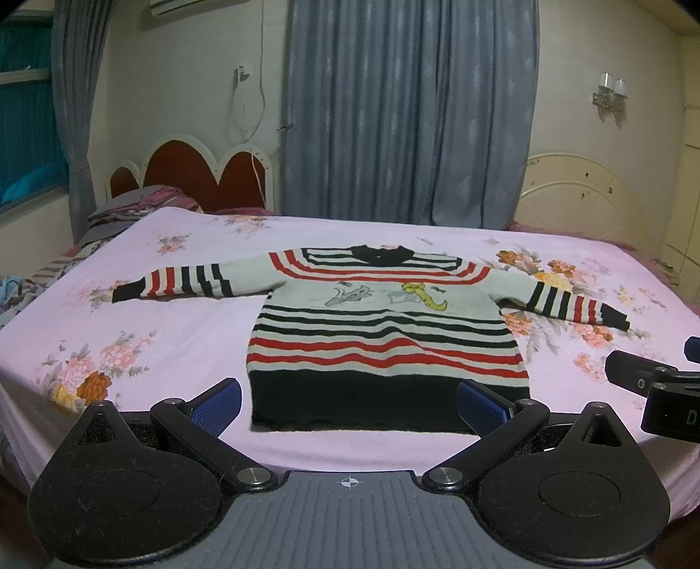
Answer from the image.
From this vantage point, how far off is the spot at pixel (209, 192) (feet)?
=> The depth is 6.6 ft.
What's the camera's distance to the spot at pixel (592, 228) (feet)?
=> I'd say 6.5 ft.
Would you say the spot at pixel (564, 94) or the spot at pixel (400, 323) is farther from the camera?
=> The spot at pixel (564, 94) is farther.
